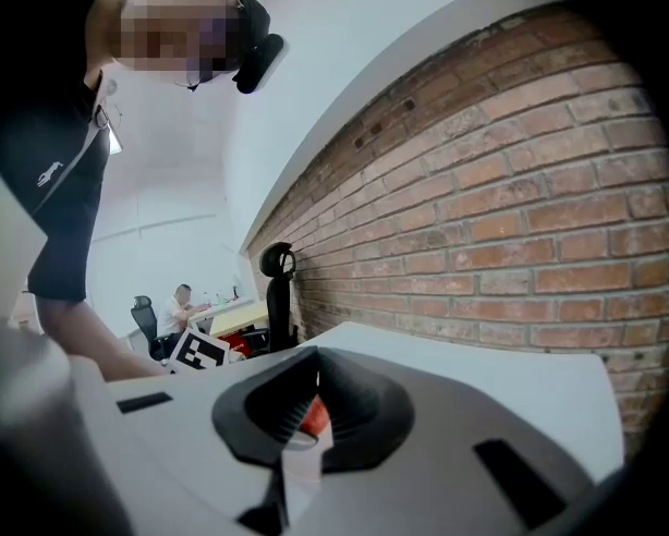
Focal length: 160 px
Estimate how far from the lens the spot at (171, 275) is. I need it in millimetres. 1665
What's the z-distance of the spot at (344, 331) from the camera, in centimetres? 58.9
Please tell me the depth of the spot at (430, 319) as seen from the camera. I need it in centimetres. 40.1
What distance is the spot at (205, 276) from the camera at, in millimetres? 1947
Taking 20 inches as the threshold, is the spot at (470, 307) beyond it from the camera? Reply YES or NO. NO
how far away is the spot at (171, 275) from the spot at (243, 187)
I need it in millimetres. 1738
